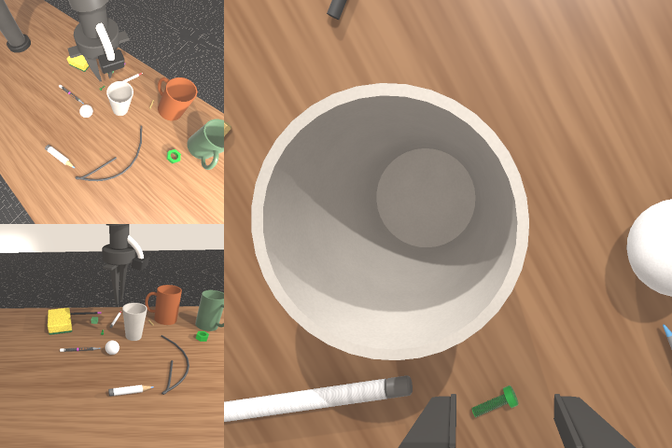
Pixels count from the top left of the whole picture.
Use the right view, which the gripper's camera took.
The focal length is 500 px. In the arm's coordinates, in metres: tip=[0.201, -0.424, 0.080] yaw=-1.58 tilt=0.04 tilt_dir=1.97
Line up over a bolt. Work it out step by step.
Bolt: at (497, 402)
Where the gripper would land: (489, 276)
Gap right in the image ≈ 0.004 m
Gap up in the image ≈ -0.057 m
Image right, in the arm's axes = (cos(yaw), sin(yaw)) = (cos(-1.58), sin(-1.58)) = (-0.009, -1.000)
Image up, in the arm's axes = (-sin(yaw), cos(yaw)) = (1.000, -0.009)
Move = gap right × image right + gap up × image up = 0.004 × (-0.009, -1.000) + (-0.057) × (1.000, -0.009) = (-0.057, -0.003) m
New position = tip + move = (0.201, -0.424) + (-0.057, -0.003) = (0.144, -0.427) m
Length of the move = √((-0.057)² + (-0.003)²) = 0.057 m
Already lined up (within 0.02 m)? 0.057 ≥ 0.02, so no
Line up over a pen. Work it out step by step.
Pen: at (301, 400)
Where the gripper would land: (489, 276)
Gap right in the image ≈ -0.085 m
Gap up in the image ≈ -0.057 m
Image right, in the arm's axes = (cos(yaw), sin(yaw)) = (cos(-1.58), sin(-1.58)) = (-0.009, -1.000)
Image up, in the arm's axes = (-sin(yaw), cos(yaw)) = (1.000, -0.009)
Move = gap right × image right + gap up × image up = -0.085 × (-0.009, -1.000) + (-0.057) × (1.000, -0.009) = (-0.056, 0.086) m
New position = tip + move = (0.201, -0.424) + (-0.056, 0.086) = (0.145, -0.338) m
Length of the move = √((-0.056)² + 0.086²) = 0.103 m
Already lined up (within 0.02 m)? 0.103 ≥ 0.02, so no
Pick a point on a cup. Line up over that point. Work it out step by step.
Cup: at (390, 221)
Where the gripper would land: (489, 276)
Gap right in the image ≈ -0.044 m
Gap up in the image ≈ 0.025 m
Image right, in the arm's axes = (cos(yaw), sin(yaw)) = (cos(-1.58), sin(-1.58)) = (-0.009, -1.000)
Image up, in the arm's axes = (-sin(yaw), cos(yaw)) = (1.000, -0.009)
Move = gap right × image right + gap up × image up = -0.044 × (-0.009, -1.000) + 0.025 × (1.000, -0.009) = (0.025, 0.044) m
New position = tip + move = (0.201, -0.424) + (0.025, 0.044) = (0.226, -0.380) m
Length of the move = √(0.025² + 0.044²) = 0.051 m
Already lined up (within 0.02 m)? 0.051 ≥ 0.02, so no
